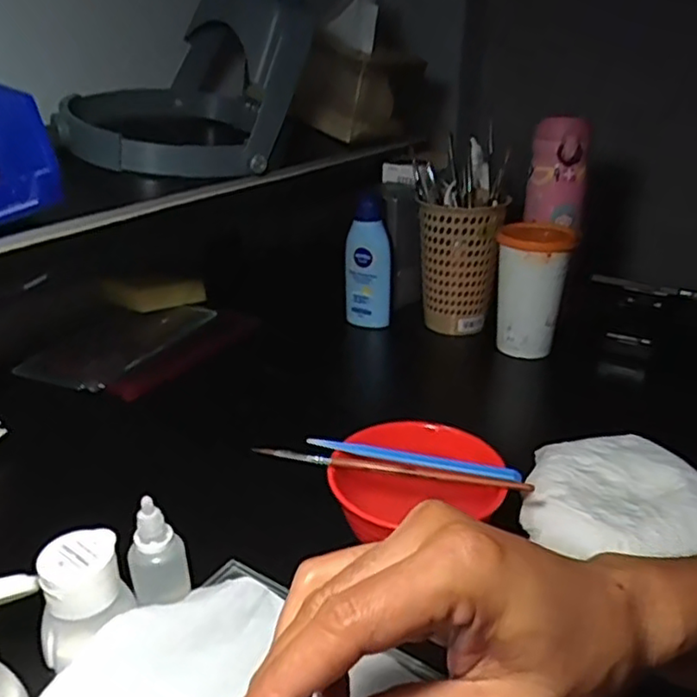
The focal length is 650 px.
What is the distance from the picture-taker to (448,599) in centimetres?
20.5

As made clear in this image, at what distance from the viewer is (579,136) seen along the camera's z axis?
0.66 m

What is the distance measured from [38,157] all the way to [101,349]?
0.30m

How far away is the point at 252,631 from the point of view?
1.116ft

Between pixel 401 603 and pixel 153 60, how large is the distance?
882mm

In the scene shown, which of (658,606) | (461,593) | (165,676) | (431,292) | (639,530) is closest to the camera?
(461,593)

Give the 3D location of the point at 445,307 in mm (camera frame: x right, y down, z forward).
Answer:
(105, -44, 706)

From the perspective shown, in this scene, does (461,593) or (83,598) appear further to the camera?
(83,598)

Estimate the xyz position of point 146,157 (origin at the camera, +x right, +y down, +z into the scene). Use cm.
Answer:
(-18.1, -17.1, 58.5)

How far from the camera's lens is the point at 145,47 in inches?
34.67

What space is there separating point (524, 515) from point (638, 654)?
0.626 feet

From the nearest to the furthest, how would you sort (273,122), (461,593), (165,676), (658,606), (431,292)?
(461,593) → (658,606) → (165,676) → (273,122) → (431,292)

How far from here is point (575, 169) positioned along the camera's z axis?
65.0 centimetres

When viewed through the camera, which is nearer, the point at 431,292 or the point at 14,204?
the point at 14,204

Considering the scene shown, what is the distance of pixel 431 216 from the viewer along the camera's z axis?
66.9 cm

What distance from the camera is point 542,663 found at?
20.9 cm

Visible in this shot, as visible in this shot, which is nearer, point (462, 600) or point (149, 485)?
point (462, 600)

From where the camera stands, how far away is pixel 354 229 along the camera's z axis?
700mm

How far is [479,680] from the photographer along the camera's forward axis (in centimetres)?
21.6

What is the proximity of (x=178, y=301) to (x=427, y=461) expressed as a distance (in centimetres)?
44.6

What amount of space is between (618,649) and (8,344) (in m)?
0.62

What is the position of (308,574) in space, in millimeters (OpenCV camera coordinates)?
(-15, 86, 249)

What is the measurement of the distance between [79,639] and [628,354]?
1.781 feet
